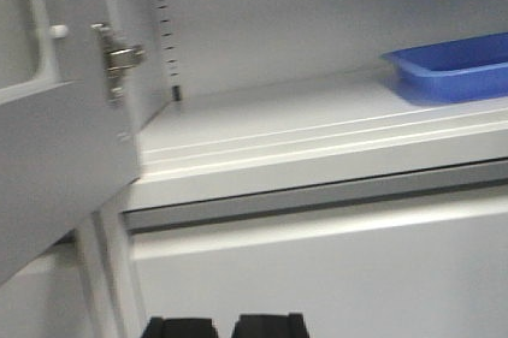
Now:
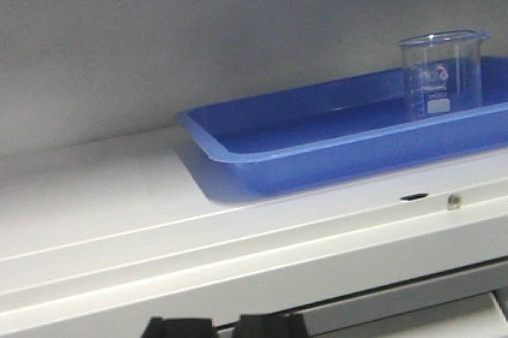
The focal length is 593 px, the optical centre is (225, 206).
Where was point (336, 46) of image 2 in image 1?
out of view
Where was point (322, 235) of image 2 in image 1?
[493, 120]
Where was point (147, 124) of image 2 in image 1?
[351, 66]
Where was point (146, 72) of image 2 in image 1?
[354, 24]
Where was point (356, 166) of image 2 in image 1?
out of view
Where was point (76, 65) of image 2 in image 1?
[302, 19]
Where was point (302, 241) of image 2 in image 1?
[480, 123]
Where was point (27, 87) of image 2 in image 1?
[264, 36]
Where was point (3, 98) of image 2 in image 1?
[247, 44]
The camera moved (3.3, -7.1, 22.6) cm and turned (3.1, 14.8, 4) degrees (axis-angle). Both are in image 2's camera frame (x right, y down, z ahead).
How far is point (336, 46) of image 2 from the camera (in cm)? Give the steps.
Same point in image 1: out of view, so can't triangulate
Depth by eye ≈ 72.9 cm
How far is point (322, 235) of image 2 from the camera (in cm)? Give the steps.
Same point in image 1: (493, 120)
Lens distortion: small
With the camera's turn undone = (493, 120) rotated by (-3.1, -14.8, -4) degrees = (319, 146)
Shift in y = 146 − 235 = -89 px
Pixels from centre = 146 − 206 = -60 px
Depth = (focal length × move down − pixels from centre × move ahead) / shift = (593 × (-7.1) − (-60) × 22.6) / (-89) = (-4210.3 − (-1356)) / (-89) = -2854.3 / (-89) = 32.1 cm
